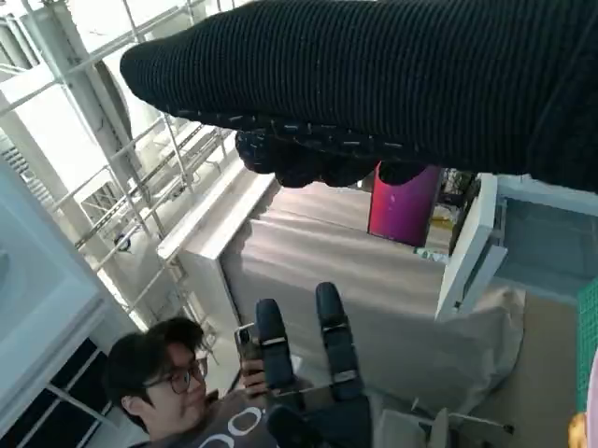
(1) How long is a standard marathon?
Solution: A standard marathon is about 42.2 kilometres long.
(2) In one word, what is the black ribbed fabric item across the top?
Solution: Glove
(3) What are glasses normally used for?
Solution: Glasses are normally worn to help a person see more clearly.
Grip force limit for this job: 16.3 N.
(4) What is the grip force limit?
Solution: The grip force limit is 16.3 N.
(5) The spot located at (x=178, y=393) — depth? Answer in centimetres.
Solution: The camera's distance to the spot located at (x=178, y=393) comes out to 63.8 centimetres.
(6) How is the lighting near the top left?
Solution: Very bright and overexposed
